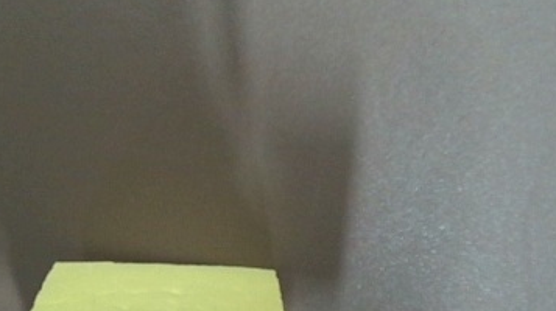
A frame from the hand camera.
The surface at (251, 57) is 0 mm above the tabletop.
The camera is 155 mm above the tabletop.
